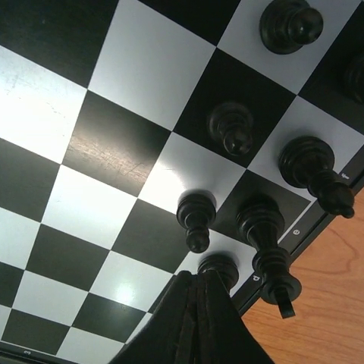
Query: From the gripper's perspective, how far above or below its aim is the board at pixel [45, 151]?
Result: up: 3.4 cm
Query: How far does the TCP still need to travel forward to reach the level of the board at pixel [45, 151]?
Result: 3.2 cm
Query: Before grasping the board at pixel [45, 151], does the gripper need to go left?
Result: yep
